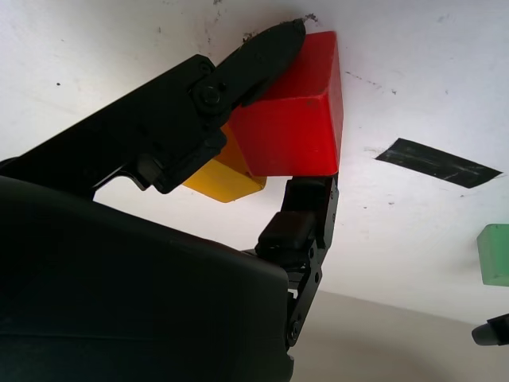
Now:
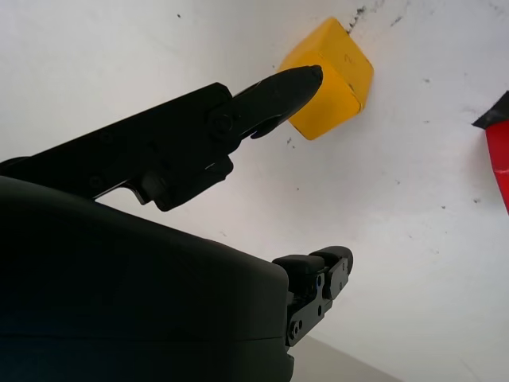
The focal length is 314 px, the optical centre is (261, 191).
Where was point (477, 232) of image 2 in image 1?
[396, 220]
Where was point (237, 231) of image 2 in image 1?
[189, 228]
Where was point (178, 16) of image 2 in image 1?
[58, 84]
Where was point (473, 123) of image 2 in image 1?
[376, 158]
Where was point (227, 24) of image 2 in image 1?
[113, 91]
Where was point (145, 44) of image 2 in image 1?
[30, 105]
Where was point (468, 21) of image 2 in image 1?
[353, 92]
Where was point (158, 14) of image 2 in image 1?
[32, 82]
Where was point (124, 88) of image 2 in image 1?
[25, 138]
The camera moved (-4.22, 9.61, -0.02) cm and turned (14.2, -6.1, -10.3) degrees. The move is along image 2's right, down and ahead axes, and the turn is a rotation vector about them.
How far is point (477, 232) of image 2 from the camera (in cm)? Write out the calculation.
Match in image 1: (396, 220)
Lens distortion: small
Without the rotation = (396, 220) rotated by (-14.2, 6.1, 10.3) degrees = (433, 336)
Parallax in y = 336 − 232 = 104 px
Pixels from centre = 336 − 191 = 145 px
Depth = (focal length × move down − pixels from centre × move ahead) ÷ parallax = (314 × 9.61 − 145 × (-0.02)) ÷ 104 = (3017.54 − (-2.9)) ÷ 104 = 3020.44 ÷ 104 = 29.0 cm
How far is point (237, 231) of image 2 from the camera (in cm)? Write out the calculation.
Match in image 1: (189, 228)
Lens distortion: small
Without the rotation = (189, 228) rotated by (-14.2, 6.1, 10.3) degrees = (208, 298)
Parallax in y = 298 − 231 = 67 px
Pixels from centre = 298 − 191 = 107 px
Depth = (focal length × move down − pixels from centre × move ahead) ÷ parallax = (314 × 9.61 − 107 × (-0.02)) ÷ 67 = (3017.54 − (-2.14)) ÷ 67 = 3019.68 ÷ 67 = 45.1 cm
